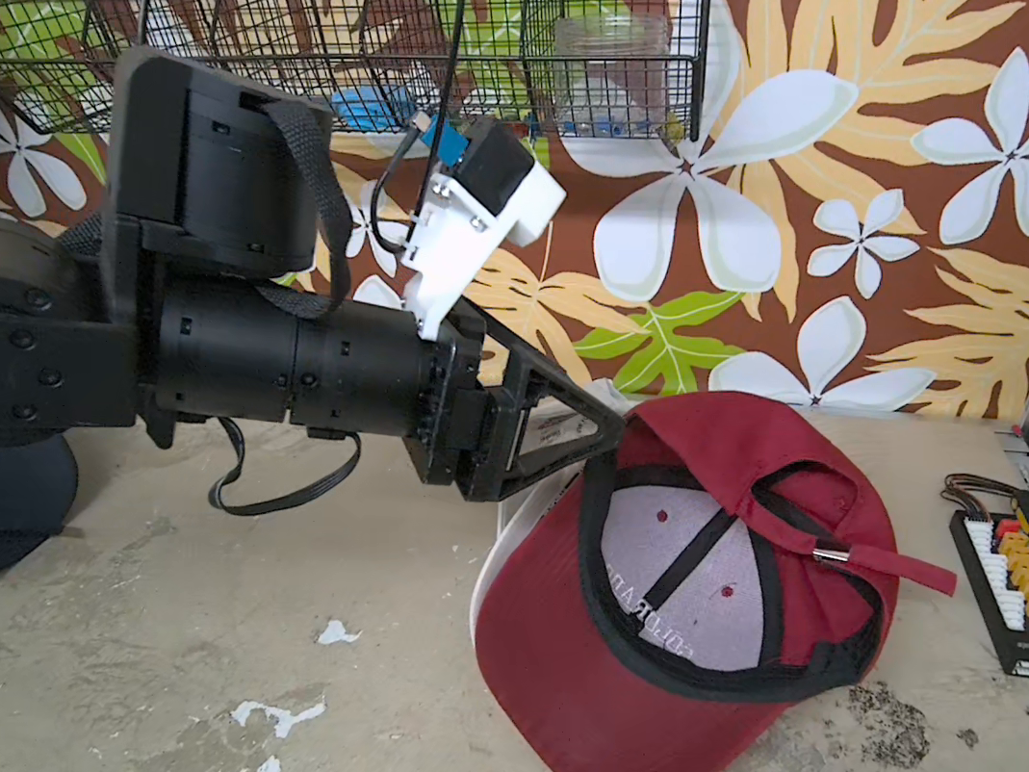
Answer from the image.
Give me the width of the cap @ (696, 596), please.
17.2 cm
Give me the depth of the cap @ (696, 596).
46.2 cm
